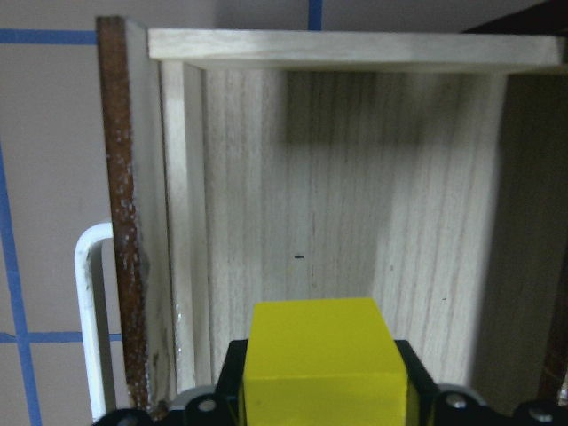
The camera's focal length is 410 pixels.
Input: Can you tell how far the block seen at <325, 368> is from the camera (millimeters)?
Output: 128
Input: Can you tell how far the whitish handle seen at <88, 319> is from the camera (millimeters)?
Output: 190
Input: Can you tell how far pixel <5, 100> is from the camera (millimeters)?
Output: 302
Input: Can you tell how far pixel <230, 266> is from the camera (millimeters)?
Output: 226
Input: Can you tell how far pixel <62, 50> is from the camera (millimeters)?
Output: 297
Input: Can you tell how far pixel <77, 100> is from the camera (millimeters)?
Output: 306
